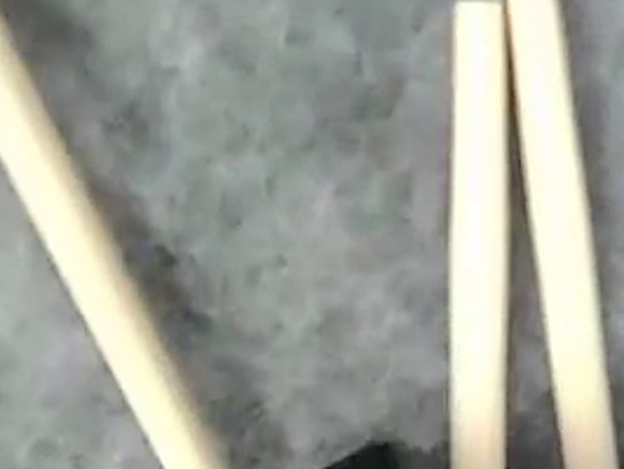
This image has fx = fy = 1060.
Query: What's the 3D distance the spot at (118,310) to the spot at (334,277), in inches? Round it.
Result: Somewhere around 1 inch.
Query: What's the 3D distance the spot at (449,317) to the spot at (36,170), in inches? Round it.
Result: Somewhere around 2 inches.
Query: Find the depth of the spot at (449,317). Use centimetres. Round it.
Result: Approximately 12 centimetres.
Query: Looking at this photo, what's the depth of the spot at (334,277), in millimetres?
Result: 116 millimetres or so.
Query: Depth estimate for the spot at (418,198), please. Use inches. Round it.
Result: 5 inches from the camera.
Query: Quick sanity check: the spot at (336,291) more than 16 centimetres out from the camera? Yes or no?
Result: No.
